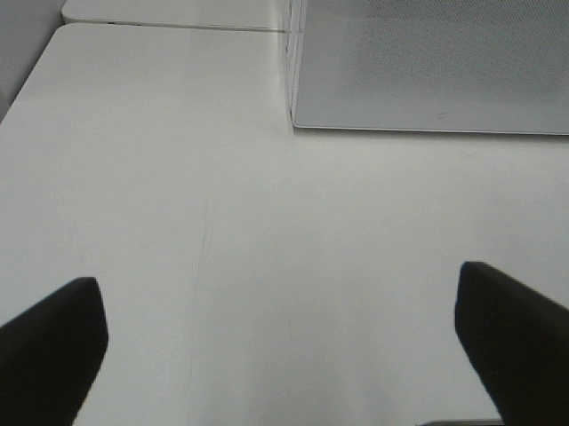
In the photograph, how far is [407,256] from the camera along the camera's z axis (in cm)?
42.9

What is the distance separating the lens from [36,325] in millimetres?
92

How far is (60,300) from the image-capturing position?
102 mm

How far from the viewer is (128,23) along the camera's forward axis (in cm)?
67.3

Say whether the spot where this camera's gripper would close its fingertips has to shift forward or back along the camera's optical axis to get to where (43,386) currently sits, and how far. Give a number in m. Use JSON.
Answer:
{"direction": "back", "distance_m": 0.029}

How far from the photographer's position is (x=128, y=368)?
1.131 ft

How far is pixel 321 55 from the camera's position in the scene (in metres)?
0.438

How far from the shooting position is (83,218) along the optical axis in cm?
43.4

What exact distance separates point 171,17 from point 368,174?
420 millimetres

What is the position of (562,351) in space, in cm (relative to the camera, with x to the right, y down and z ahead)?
(5.1, 2.9, 8.1)

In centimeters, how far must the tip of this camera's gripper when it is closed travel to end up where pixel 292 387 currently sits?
25.3

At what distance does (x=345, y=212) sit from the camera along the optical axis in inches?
18.08

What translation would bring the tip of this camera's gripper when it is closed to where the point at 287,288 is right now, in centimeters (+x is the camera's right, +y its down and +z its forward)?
(0.4, 5.5, 27.7)

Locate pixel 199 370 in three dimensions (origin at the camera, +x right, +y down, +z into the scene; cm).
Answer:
(-6.5, 13.9, 34.7)

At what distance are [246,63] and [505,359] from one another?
0.577m

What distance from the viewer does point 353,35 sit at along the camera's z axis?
1.414 ft

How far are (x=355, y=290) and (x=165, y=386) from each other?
17.8cm

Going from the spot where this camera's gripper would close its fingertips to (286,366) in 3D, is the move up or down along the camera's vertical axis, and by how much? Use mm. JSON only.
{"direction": "down", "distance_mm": 107}

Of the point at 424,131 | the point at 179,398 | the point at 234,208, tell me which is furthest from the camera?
the point at 424,131

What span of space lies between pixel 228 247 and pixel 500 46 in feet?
1.107

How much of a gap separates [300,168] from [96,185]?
220mm

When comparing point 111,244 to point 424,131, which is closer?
point 111,244

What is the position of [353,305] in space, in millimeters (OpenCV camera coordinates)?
(63, 100, 392)

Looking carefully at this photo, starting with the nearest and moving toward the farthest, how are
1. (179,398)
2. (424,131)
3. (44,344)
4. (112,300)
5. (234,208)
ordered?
(44,344)
(179,398)
(112,300)
(234,208)
(424,131)

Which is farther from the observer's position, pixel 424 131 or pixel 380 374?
pixel 424 131

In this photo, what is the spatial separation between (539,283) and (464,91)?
21.3 cm

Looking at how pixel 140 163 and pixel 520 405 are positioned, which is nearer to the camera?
pixel 520 405
